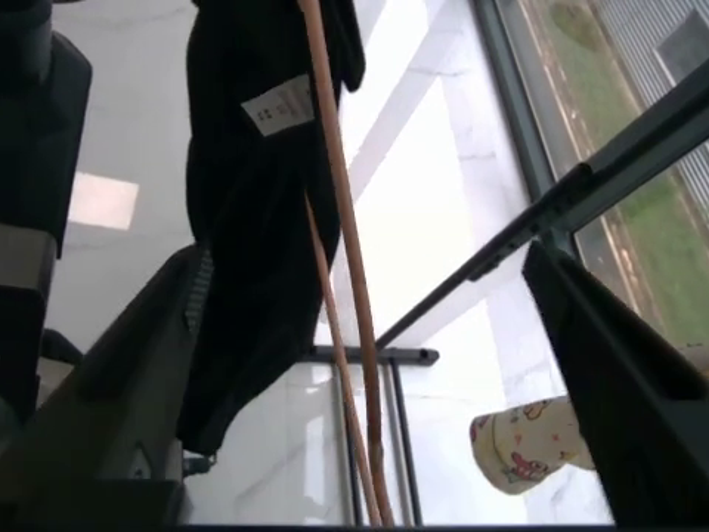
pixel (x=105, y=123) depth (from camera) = 1170mm
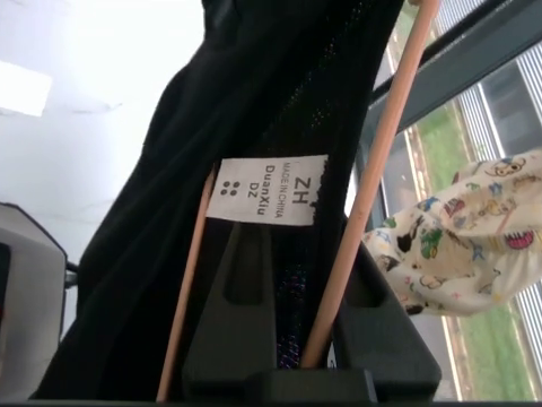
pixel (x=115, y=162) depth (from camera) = 1128mm
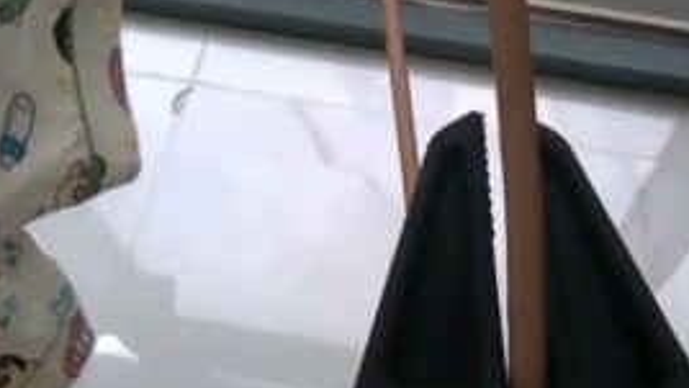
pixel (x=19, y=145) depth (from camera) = 474mm
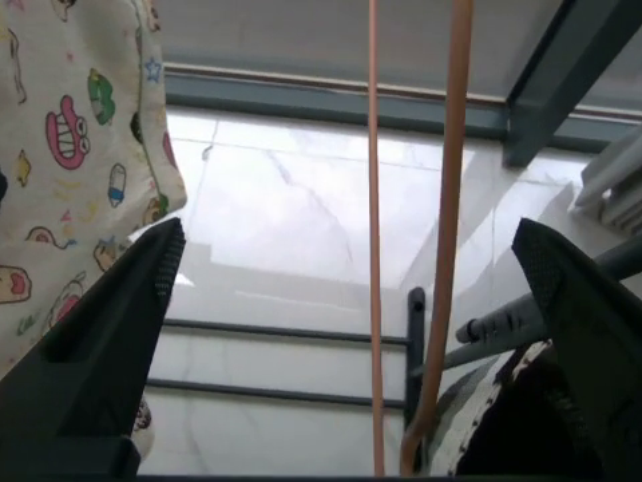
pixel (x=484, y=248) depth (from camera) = 1167mm
